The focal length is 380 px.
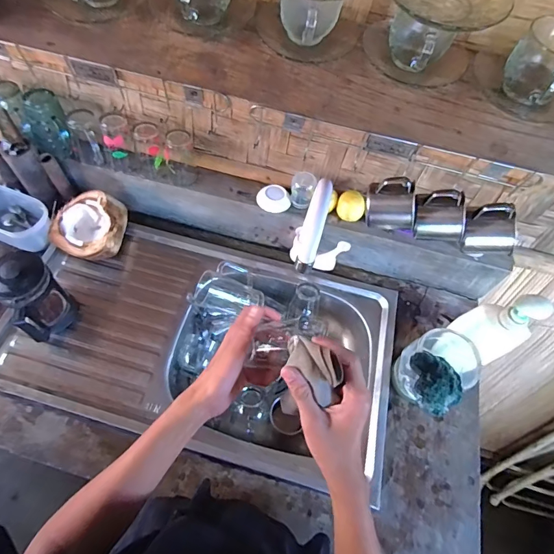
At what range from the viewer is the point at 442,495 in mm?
675

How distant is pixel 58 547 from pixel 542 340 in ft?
3.462

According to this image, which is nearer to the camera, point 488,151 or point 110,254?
point 488,151

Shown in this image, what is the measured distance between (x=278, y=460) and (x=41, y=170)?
28.79 inches

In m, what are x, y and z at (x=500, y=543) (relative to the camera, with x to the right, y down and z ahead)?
(0.781, 0.933, 1.449)

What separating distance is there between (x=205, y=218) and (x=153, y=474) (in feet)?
1.862

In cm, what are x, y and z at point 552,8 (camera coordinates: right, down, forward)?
(34.8, -34.3, 48.1)

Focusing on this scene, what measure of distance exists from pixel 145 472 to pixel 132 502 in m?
0.035

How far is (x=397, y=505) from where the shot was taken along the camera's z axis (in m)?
0.660

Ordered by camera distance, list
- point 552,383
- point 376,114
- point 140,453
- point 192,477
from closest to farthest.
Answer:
1. point 140,453
2. point 376,114
3. point 192,477
4. point 552,383

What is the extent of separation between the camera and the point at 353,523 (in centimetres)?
40.8

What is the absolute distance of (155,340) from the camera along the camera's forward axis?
75.0 cm

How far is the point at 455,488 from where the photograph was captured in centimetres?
68.2

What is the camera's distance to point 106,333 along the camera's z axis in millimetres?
762

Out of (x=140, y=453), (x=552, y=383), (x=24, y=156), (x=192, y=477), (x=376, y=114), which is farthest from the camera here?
(x=552, y=383)

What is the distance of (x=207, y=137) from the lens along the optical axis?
75.8 cm

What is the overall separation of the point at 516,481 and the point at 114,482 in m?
1.398

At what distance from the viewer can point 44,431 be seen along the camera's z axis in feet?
2.135

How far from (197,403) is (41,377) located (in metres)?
0.452

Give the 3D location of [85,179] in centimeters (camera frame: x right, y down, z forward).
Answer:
(-43.5, -22.2, 82.1)

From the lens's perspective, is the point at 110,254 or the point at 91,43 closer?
the point at 91,43

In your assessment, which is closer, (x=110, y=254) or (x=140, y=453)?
(x=140, y=453)

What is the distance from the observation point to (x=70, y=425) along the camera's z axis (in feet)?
2.165
